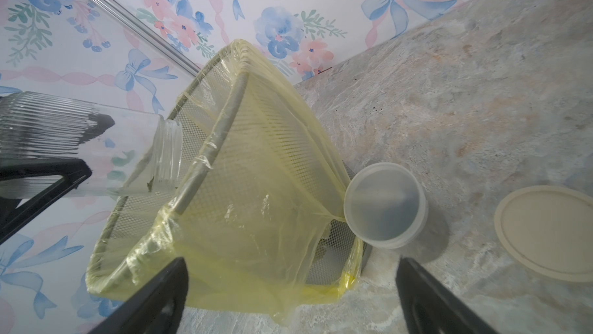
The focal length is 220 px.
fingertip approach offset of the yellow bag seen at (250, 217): 6.6 cm
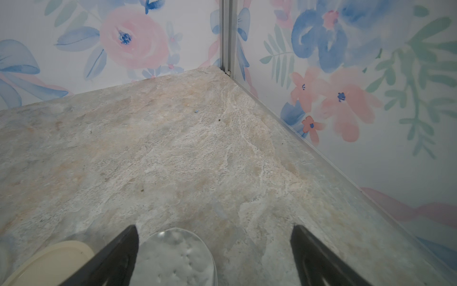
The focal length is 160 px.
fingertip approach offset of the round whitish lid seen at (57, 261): 1.9 cm
